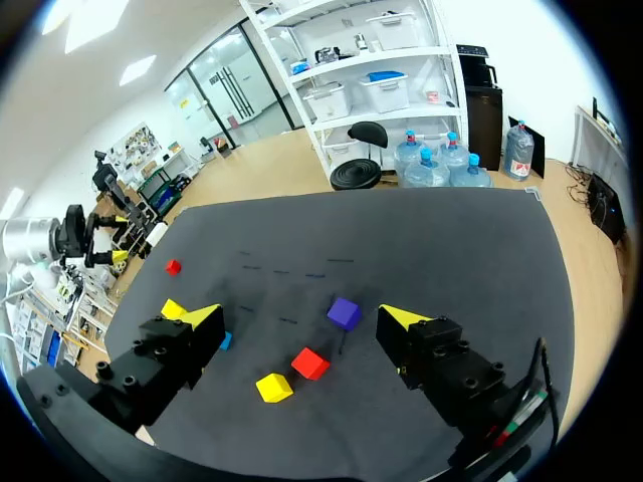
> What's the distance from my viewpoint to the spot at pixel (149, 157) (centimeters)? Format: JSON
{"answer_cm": 324.4}
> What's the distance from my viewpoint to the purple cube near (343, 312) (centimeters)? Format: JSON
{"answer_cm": 24.8}
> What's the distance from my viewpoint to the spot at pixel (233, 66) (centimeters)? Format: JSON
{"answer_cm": 270.1}
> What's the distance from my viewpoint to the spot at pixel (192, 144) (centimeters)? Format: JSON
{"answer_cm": 415.6}
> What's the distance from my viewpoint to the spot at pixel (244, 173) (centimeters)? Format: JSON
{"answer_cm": 290.4}
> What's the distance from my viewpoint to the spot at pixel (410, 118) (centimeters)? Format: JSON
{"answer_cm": 133.9}
